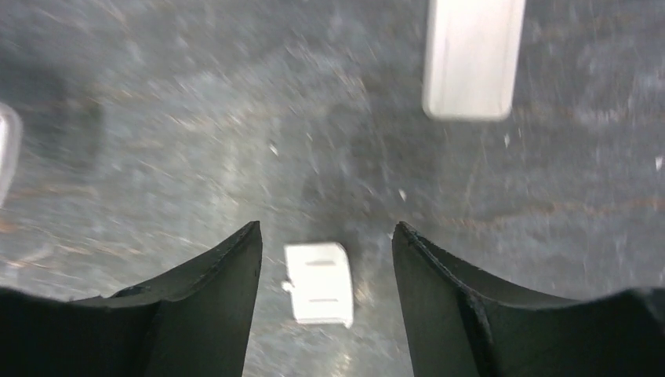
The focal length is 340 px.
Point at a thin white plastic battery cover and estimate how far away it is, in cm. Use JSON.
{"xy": [474, 27], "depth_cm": 13.8}
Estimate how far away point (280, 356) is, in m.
0.211
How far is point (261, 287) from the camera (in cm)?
20.1
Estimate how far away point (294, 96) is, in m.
0.173
